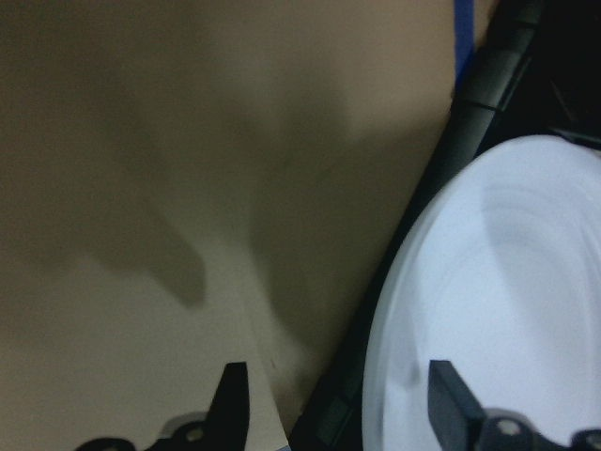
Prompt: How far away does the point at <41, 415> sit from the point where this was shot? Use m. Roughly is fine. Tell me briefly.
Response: The range from the camera to the point at <41, 415> is 0.17 m.

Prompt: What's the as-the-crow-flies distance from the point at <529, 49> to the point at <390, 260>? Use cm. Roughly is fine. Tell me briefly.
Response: Between the point at <529, 49> and the point at <390, 260>, the distance is 12 cm.

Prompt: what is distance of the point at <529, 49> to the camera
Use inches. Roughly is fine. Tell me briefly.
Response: The estimated depth of the point at <529, 49> from the camera is 8 in.

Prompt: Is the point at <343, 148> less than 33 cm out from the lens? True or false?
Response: true

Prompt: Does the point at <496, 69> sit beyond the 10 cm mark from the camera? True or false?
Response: true

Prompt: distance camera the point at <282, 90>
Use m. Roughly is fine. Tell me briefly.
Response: Seen from the camera, the point at <282, 90> lies at a depth of 0.17 m.

